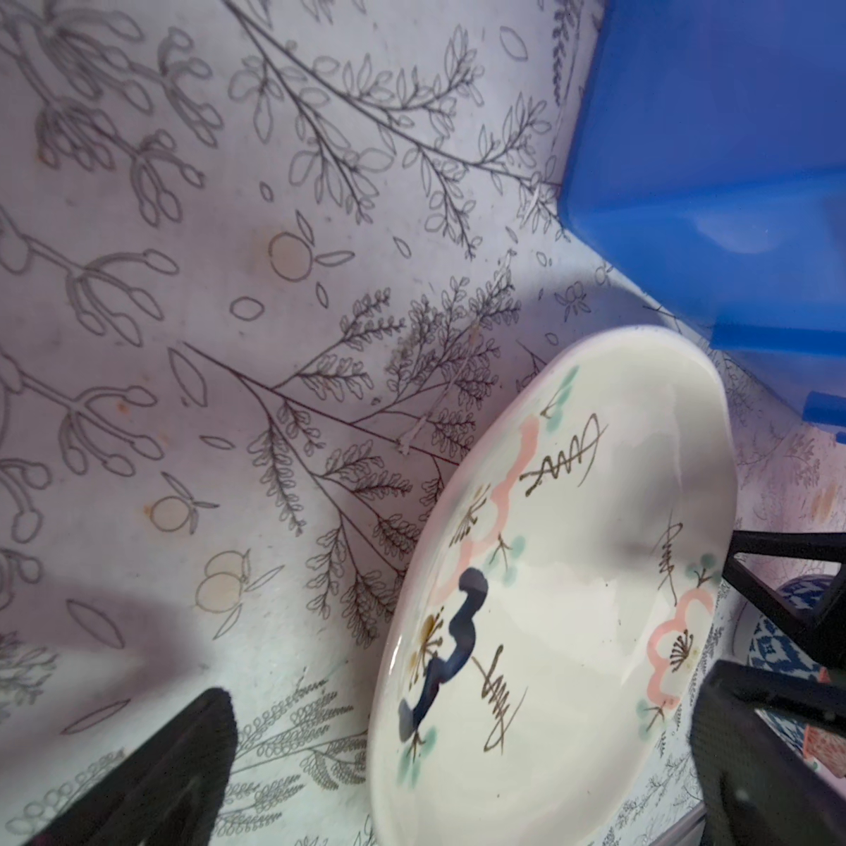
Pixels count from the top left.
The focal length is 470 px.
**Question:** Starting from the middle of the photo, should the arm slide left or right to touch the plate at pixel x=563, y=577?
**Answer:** right

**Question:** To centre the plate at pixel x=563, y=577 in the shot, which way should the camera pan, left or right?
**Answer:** right

